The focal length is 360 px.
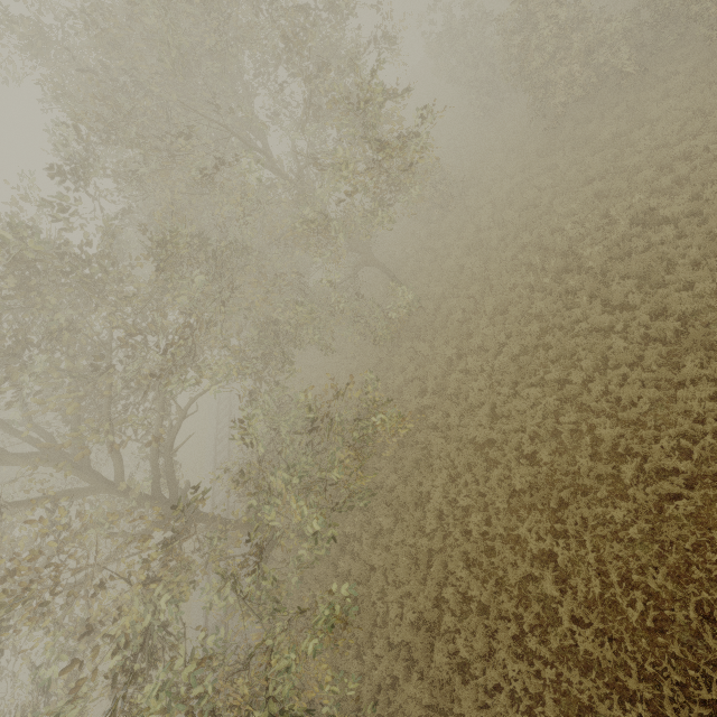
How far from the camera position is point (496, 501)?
10633 millimetres

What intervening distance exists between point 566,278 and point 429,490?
9099 mm

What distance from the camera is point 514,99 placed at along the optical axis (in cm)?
2128

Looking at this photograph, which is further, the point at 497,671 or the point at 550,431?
the point at 550,431

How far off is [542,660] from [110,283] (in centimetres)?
1397

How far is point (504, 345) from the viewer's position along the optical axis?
44.8ft

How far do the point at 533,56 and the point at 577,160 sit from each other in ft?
14.5

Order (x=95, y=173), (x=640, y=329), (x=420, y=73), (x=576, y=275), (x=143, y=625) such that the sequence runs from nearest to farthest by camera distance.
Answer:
1. (x=143, y=625)
2. (x=95, y=173)
3. (x=640, y=329)
4. (x=576, y=275)
5. (x=420, y=73)

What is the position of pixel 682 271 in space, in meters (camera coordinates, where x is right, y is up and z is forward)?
(9.39, 2.51, 10.38)

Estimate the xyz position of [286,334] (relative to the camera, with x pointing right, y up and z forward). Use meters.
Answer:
(-2.86, 0.95, 14.17)

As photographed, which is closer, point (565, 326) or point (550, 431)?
point (550, 431)

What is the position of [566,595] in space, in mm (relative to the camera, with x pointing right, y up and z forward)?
(4986, -5685, 8602)

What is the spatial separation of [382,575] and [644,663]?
7.25 m

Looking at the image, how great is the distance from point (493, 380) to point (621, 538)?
568 centimetres

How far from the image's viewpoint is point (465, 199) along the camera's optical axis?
19.1m

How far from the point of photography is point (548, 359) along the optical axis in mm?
12195

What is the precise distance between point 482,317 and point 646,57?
1297cm

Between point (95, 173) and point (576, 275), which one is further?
point (576, 275)

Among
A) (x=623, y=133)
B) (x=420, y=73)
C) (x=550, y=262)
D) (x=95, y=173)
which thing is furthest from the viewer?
(x=420, y=73)

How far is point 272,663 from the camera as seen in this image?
6770mm

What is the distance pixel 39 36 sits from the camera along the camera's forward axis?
10180 millimetres

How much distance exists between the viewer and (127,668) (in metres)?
7.34

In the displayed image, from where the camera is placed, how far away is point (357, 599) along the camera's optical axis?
1273cm
